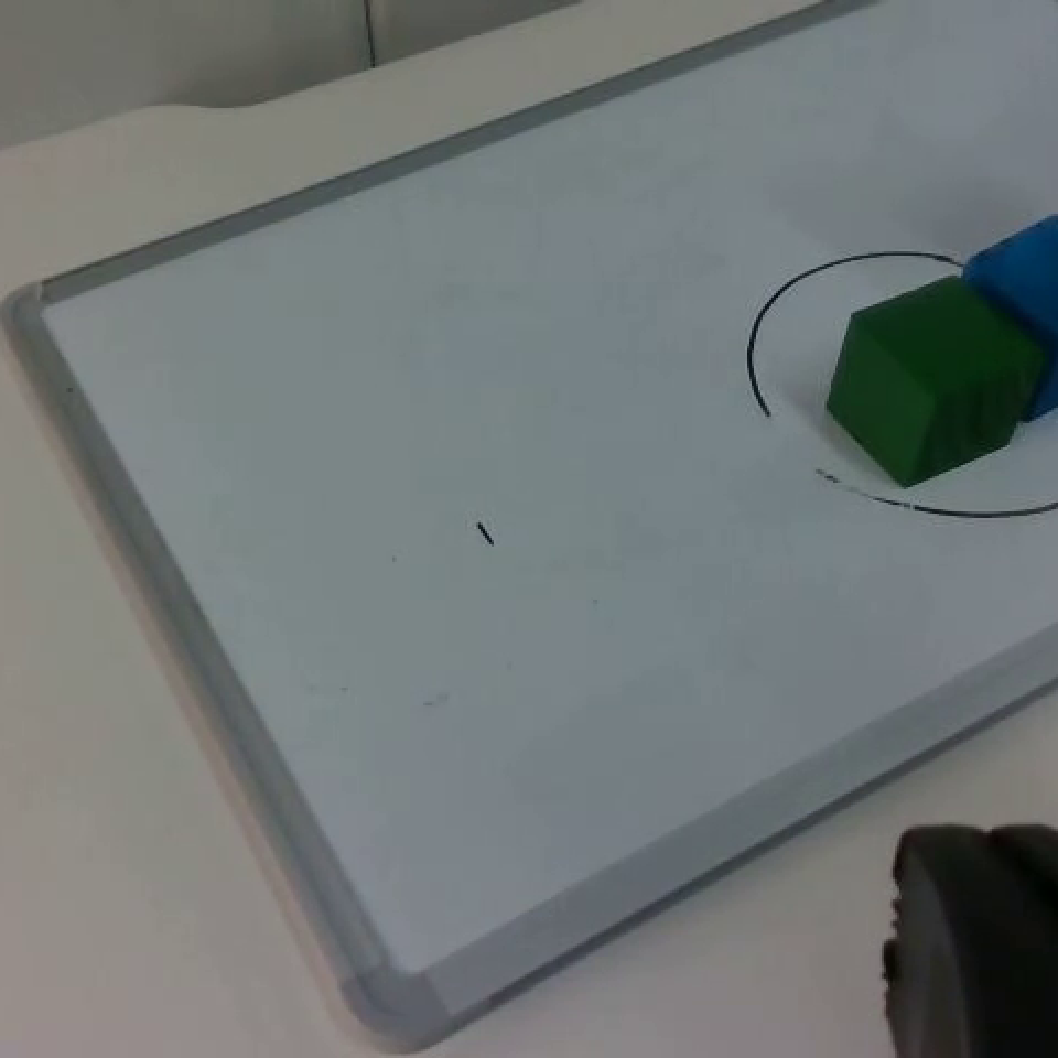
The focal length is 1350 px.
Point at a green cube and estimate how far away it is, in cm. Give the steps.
Pixel: (937, 369)
Edge pixels: (864, 309), (1001, 446)
Span in pixels = sqrt((1001 - 864)**2 + (446 - 309)**2) = 194 px
True span ~ 7.5 cm
Depth = focal length * true span / span in pixels = 1350 * 7.5 / 194 = 52.2 cm
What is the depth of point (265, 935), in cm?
41.0
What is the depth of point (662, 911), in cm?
40.8
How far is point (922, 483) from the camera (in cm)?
51.1
